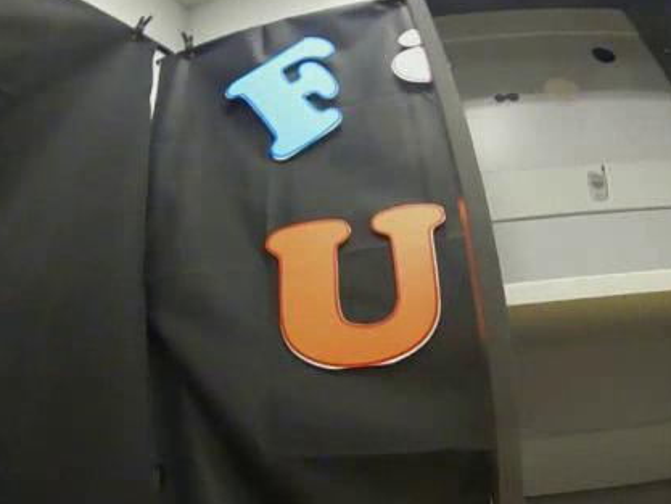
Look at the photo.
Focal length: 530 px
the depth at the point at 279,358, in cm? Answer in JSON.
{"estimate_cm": 86.0}
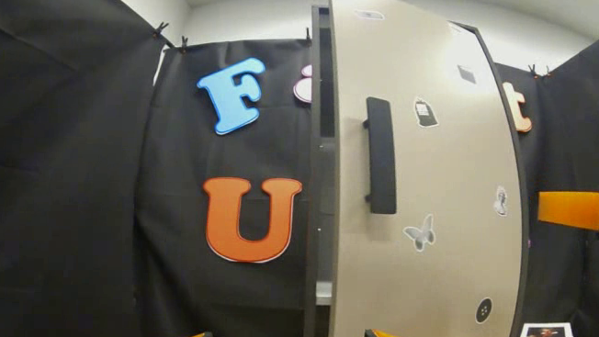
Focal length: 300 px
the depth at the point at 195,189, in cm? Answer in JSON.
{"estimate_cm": 96.1}
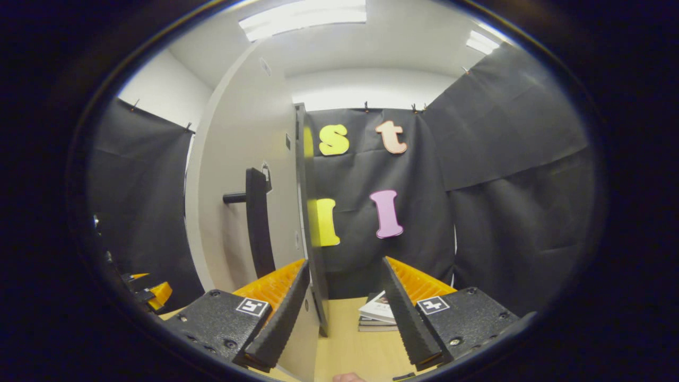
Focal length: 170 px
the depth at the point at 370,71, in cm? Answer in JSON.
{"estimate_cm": 127.5}
